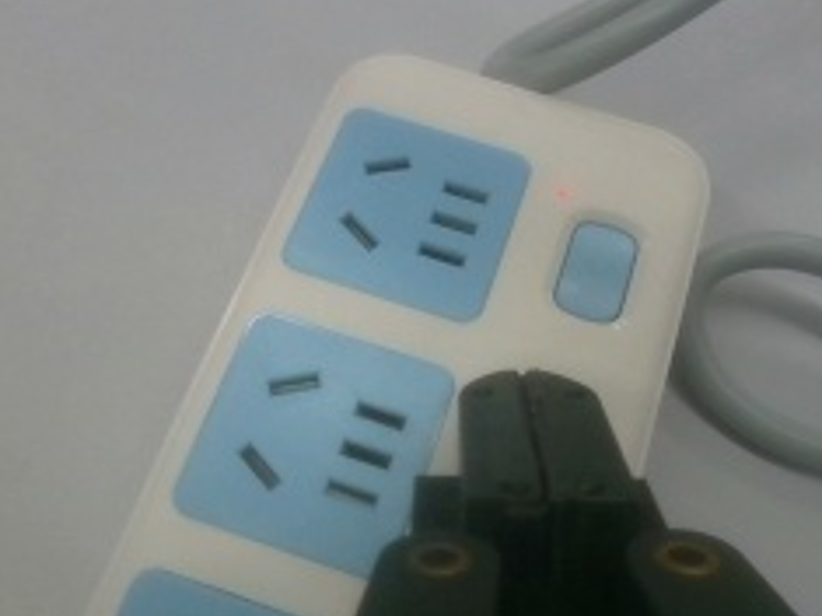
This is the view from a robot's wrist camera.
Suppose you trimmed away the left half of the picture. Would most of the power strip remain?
no
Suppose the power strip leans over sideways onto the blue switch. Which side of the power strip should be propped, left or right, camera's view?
right
